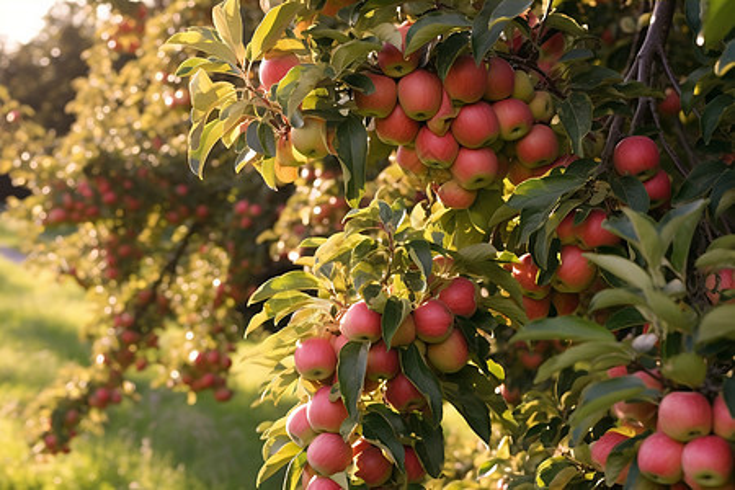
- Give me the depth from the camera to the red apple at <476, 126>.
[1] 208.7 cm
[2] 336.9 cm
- [1]
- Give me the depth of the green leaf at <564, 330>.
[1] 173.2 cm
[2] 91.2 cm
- [1]
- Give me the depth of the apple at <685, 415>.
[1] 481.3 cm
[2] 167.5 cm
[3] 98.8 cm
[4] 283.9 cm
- [2]
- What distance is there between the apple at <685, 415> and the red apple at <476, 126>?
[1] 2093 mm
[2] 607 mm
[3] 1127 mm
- [2]
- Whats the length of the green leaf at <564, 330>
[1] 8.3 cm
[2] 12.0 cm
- [2]
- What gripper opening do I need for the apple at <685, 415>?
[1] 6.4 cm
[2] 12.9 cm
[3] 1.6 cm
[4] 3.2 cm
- [1]
